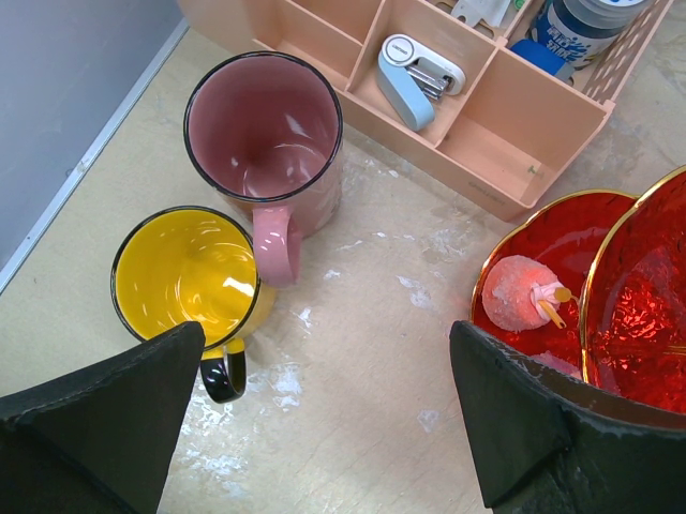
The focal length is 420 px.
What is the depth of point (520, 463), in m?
0.089
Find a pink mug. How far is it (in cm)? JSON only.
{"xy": [263, 123], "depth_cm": 29.0}
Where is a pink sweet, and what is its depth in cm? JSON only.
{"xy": [506, 297], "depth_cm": 29.3}
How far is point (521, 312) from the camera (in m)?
0.289
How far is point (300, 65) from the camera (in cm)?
23.2
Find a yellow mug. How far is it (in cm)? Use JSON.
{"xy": [184, 265], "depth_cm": 31.7}
